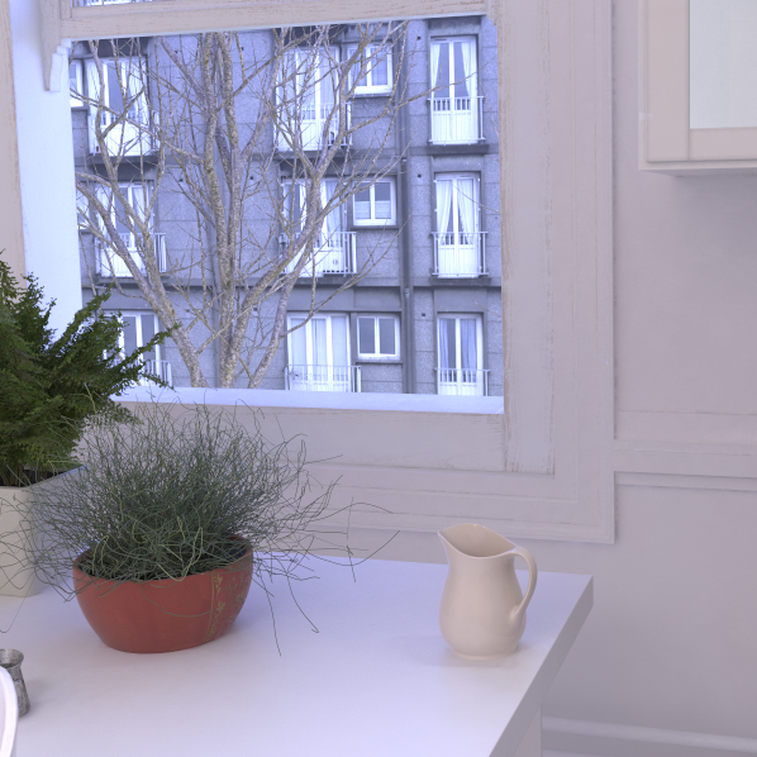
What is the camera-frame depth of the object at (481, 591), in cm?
145.5
